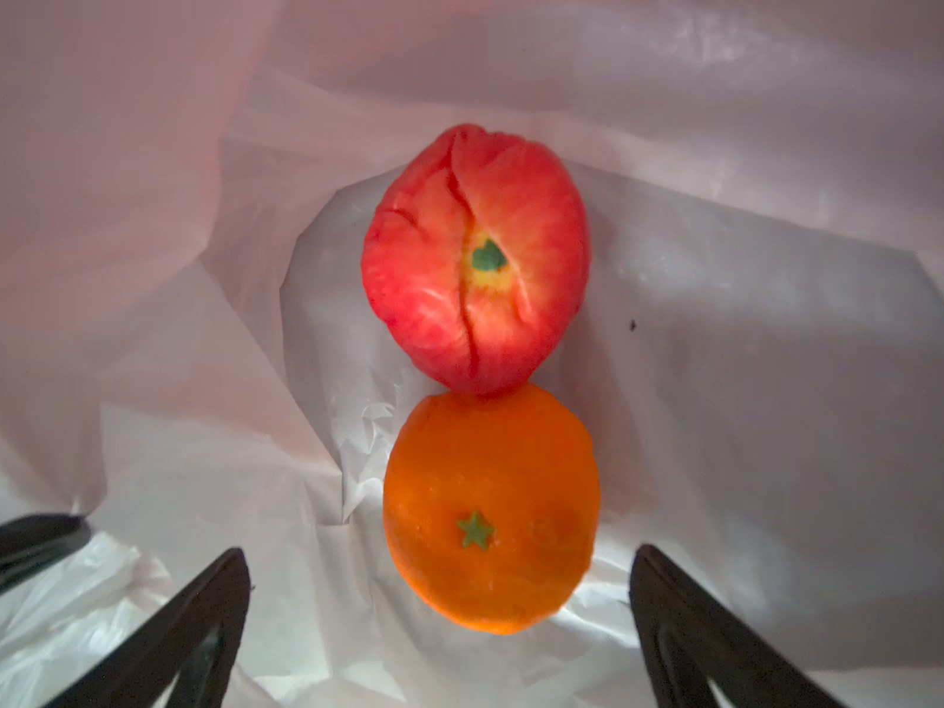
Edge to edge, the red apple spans 6 cm.
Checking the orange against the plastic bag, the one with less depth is the orange.
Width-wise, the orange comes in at 6 cm.
